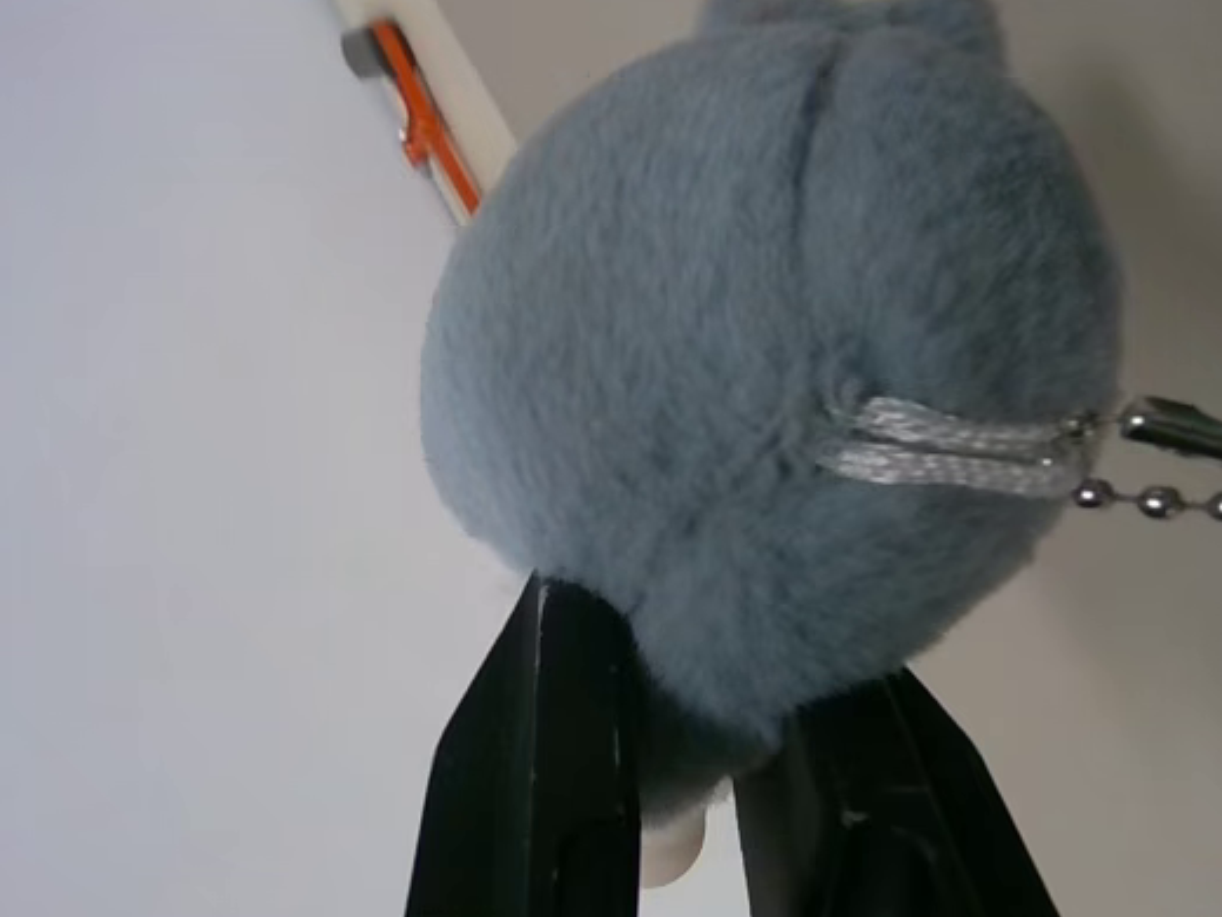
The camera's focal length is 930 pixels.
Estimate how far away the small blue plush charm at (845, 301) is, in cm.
7.2
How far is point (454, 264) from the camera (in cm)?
8.1
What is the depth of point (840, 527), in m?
0.065
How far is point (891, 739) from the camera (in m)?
0.065
